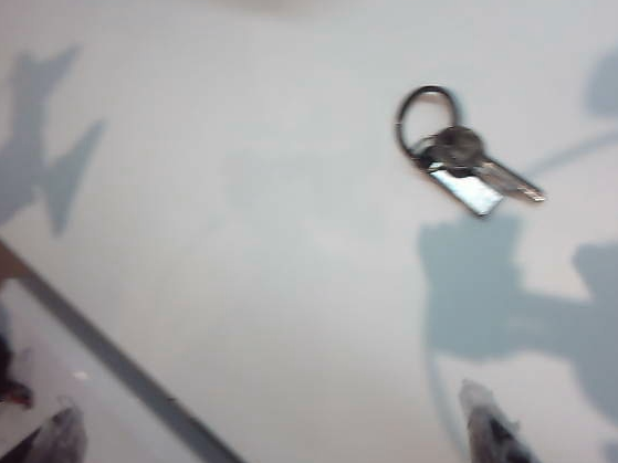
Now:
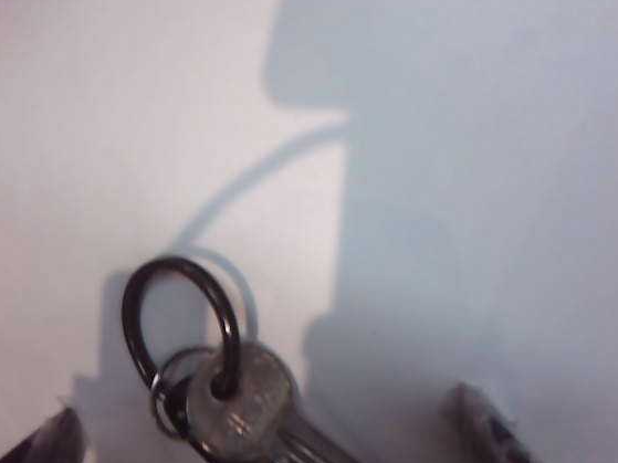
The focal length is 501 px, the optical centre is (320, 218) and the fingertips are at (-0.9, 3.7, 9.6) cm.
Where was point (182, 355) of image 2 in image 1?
[427, 139]
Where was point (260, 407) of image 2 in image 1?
[465, 149]
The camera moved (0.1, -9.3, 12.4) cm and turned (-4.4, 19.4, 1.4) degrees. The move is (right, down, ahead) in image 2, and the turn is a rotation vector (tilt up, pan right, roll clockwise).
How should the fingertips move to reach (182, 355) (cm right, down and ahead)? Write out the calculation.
In image 1: (427, 139)
Lens distortion: small
Without the rotation = (427, 139) rotated by (4.4, -19.4, -1.4) degrees = (253, 99)
Shift in y = 99 − 355 = -256 px
Pixels from centre = 99 − 218 = -119 px
Depth = (focal length × move down − pixels from centre × move ahead) / shift = (501 × (-9.3) − (-119) × 12.4) / (-256) = (-4659.3 − (-1475.6)) / (-256) = -3183.7 / (-256) = 12.4 cm
Right of the camera = (x − centre x) × depth / focal length = (182 − 320) × 12.4 / 501 = -3.4 cm
Down from the camera = (y − centre y) × depth / focal length = (355 − 218) × 12.4 / 501 = 3.4 cm
From the fingertips = (right, down, depth) − fingertips = (-3.4, 3.4, 12.4) − (-0.9, 3.7, 9.6) = (-2.5, -0.3, 2.8) cm
Would closing now pinch that exact spot? no
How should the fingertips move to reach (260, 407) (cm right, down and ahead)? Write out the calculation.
In image 1: (465, 149)
Lens distortion: small
Without the rotation = (465, 149) rotated by (4.4, -19.4, -1.4) degrees = (290, 111)
Shift in y = 111 − 407 = -296 px
Pixels from centre = 111 − 218 = -107 px
Depth = (focal length × move down − pixels from centre × move ahead) / shift = (501 × (-9.3) − (-107) × 12.4) / (-296) = (-4659.3 − (-1326.8)) / (-296) = -3332.5 / (-296) = 11.3 cm
Right of the camera = (x − centre x) × depth / focal length = (260 − 320) × 11.3 / 501 = -1.4 cm
Down from the camera = (y − centre y) × depth / focal length = (407 − 218) × 11.3 / 501 = 4.3 cm
From the fingertips = (right, down, depth) − fingertips = (-1.4, 4.3, 11.3) − (-0.9, 3.7, 9.6) = (-0.5, 0.6, 1.7) cm
Would closing now pinch that exact spot? maybe
